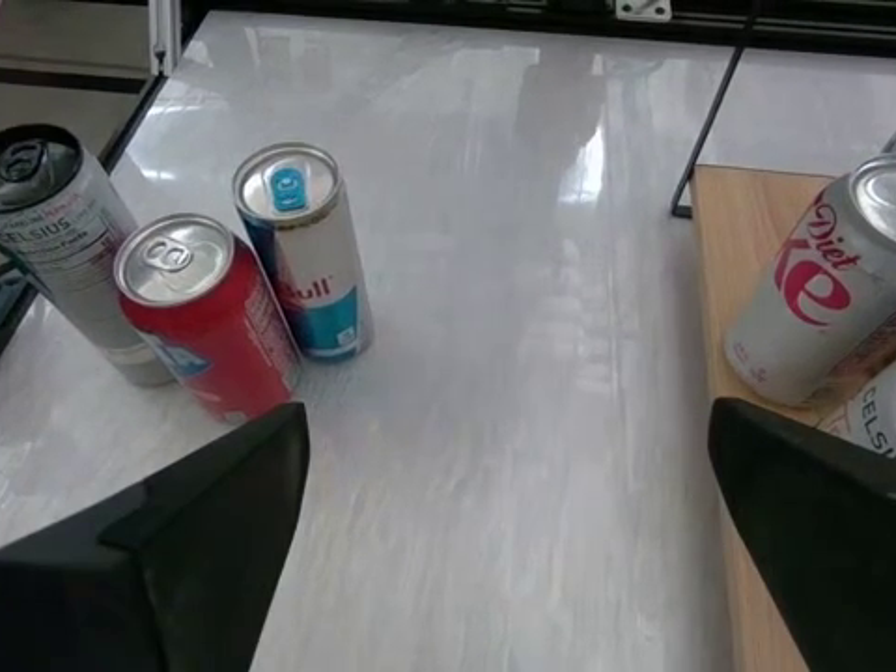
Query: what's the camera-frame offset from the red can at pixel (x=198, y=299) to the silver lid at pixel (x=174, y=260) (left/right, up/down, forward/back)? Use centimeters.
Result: left: 1 cm, up: 2 cm, forward: 1 cm
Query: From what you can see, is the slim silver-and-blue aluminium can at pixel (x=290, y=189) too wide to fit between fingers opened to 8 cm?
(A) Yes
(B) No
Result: B
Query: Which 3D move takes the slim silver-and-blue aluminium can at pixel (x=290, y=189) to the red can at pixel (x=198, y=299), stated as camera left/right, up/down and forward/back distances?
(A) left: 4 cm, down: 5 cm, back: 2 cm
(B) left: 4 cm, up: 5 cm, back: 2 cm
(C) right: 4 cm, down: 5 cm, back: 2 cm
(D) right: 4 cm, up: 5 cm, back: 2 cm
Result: A
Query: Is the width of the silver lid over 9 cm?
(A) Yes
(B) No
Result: B
